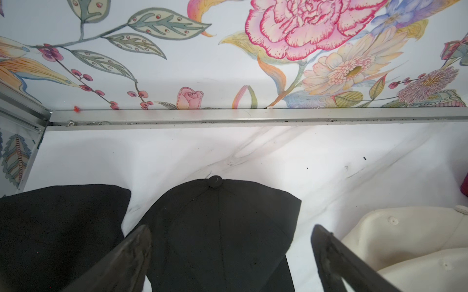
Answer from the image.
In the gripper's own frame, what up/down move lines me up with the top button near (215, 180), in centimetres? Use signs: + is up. -2.5
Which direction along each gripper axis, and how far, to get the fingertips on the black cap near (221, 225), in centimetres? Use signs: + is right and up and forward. [-0.9, -4.6, 4.1]
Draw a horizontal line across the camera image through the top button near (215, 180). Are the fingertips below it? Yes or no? Yes.
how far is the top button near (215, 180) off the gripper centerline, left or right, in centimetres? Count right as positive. -1.8
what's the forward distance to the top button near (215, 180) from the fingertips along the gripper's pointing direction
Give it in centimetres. 7.6
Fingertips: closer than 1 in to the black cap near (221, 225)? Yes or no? No.
